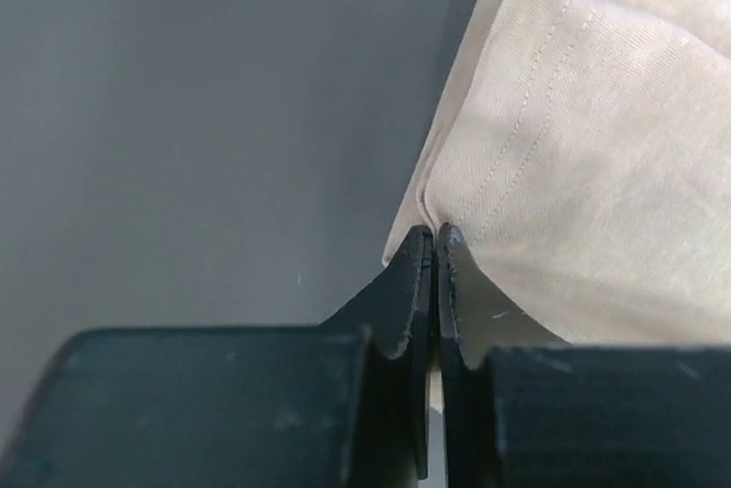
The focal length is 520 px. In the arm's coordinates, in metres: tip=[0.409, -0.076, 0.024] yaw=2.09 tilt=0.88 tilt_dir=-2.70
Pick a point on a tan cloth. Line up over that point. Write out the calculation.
Tan cloth: at (635, 154)
Going straight down, the gripper lands at: (434, 237)
Offset right in the image ≈ 0.057 m
Offset up in the image ≈ 0.024 m
Image right, in the arm's axes = (cos(yaw), sin(yaw)) = (cos(2.09), sin(2.09)) = (-0.496, 0.868)
Image up, in the arm's axes = (-sin(yaw), cos(yaw)) = (-0.868, -0.496)
Move = offset right × image right + offset up × image up = 0.057 × (-0.496, 0.868) + 0.024 × (-0.868, -0.496) = (-0.049, 0.038) m
Target = tip + move = (0.409, -0.076) + (-0.049, 0.038) = (0.360, -0.038) m
Distance to move = √((-0.049)² + 0.038²) = 0.062 m
Already lined up (within 0.02 m)? 0.062 ≥ 0.02, so no
